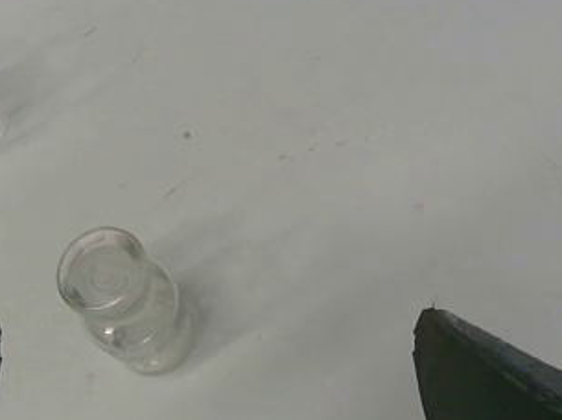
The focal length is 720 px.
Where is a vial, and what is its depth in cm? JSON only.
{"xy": [131, 308], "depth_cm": 29.3}
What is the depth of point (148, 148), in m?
0.415
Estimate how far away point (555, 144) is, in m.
0.371
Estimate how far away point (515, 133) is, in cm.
37.7
